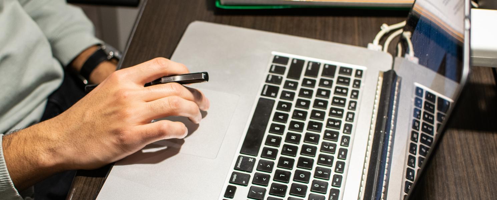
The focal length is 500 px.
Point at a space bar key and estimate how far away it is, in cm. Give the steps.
Pixel: (257, 127)
Edges: (247, 154), (267, 99)
Size in the image = sqrt((267 - 247)^2 + (154 - 99)^2) = 59 px
Actual size: about 8.0 cm
Depth = focal length * actual size / size in the image = 500 * 8.0 / 59 = 67.8 cm
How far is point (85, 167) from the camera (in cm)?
66.1
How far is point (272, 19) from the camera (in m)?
0.833
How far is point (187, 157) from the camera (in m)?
0.657
